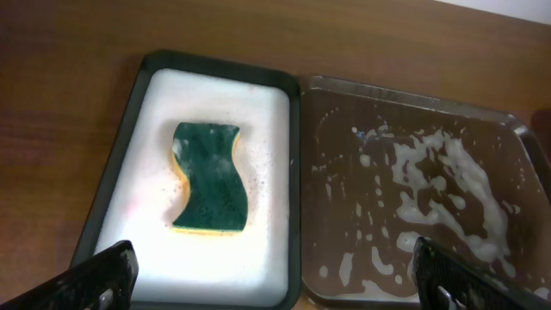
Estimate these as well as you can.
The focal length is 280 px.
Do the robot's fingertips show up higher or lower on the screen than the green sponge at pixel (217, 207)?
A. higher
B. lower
B. lower
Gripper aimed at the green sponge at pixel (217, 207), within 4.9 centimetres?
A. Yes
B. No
B. No
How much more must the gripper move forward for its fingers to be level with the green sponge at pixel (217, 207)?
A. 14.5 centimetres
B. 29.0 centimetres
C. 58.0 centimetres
A. 14.5 centimetres
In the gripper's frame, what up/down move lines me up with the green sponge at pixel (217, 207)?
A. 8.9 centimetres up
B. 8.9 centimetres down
B. 8.9 centimetres down
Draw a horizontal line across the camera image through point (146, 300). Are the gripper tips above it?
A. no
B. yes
B. yes
